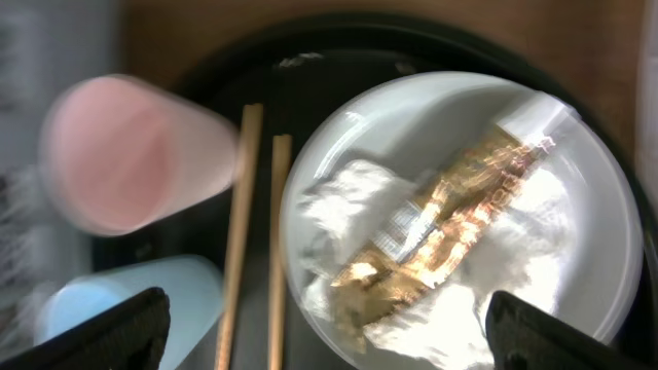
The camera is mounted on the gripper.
From this vantage point, how far off is the point at x=339, y=222 in inches? Return JSON.
Answer: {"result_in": 8.7}
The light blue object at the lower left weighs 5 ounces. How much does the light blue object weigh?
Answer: 5 ounces.
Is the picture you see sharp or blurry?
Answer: It is rather blurry, with soft edges on most of the objects.
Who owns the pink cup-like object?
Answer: I can't tell from the photo.
How far off is the plate at x=432, y=113 from the point at x=339, y=222 in inches? Return JSON.
Answer: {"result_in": 3.5}
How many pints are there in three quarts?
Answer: There are six pints in three quarts.
Estimate, in the real 3D scene, the distance from the point at x=328, y=39 to the point at x=106, y=165. Answer in inches. Return JSON.
Answer: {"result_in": 5.7}
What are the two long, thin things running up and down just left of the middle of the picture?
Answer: They look like a pair of wooden chopsticks or sticks.
The point at x=442, y=227 — depth in inches? Return JSON.
Answer: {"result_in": 6.9}
